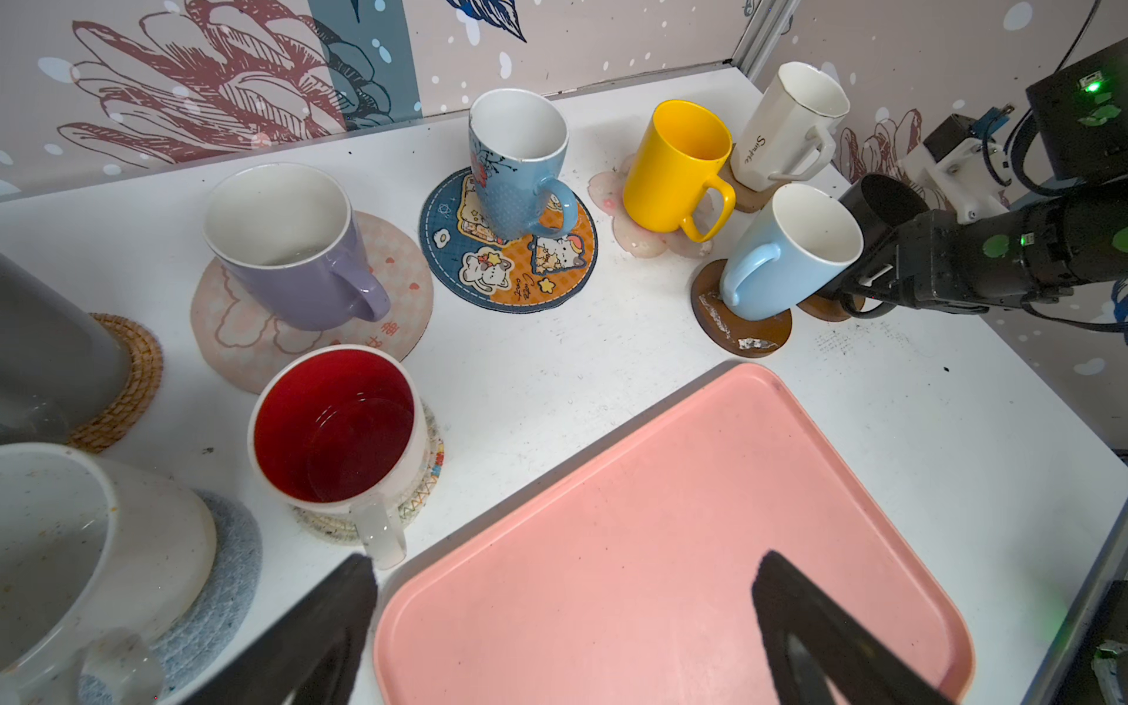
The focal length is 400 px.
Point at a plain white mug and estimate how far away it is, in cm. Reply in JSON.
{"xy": [805, 104], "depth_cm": 43.7}
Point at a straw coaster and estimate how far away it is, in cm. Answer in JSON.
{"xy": [100, 432], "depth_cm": 25.9}
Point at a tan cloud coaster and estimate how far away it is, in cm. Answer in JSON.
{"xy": [248, 343], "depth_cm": 30.4}
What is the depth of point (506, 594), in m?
0.27
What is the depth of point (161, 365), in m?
0.29
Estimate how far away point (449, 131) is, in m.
0.45
